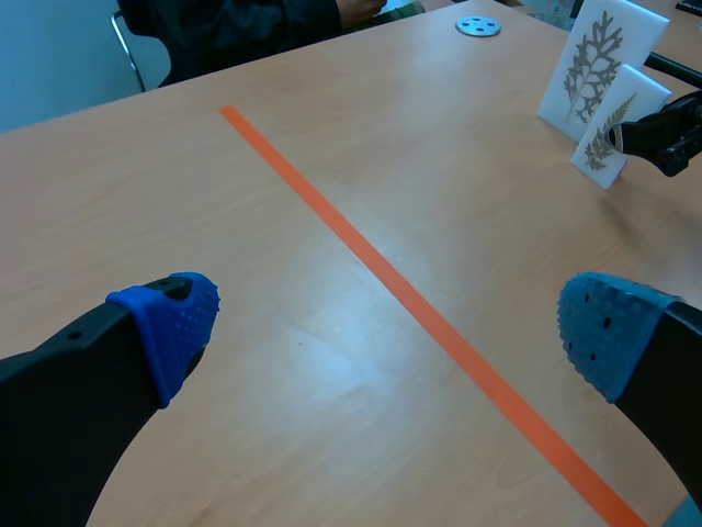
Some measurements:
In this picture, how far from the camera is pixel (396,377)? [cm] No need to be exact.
32cm
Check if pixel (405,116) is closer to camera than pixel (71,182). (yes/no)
no
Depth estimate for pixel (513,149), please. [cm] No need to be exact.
49cm
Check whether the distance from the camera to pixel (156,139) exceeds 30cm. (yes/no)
yes
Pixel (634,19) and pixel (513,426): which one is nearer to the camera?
pixel (513,426)
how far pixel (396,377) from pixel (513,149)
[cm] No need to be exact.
32cm
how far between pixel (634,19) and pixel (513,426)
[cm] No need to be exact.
41cm
